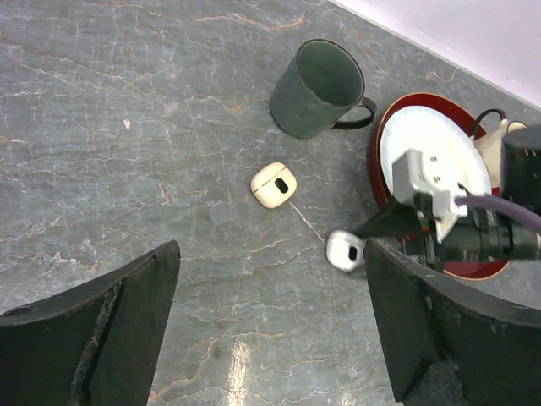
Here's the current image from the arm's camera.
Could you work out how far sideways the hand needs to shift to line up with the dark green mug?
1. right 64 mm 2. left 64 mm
1
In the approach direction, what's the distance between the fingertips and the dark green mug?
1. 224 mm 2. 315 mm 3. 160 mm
2
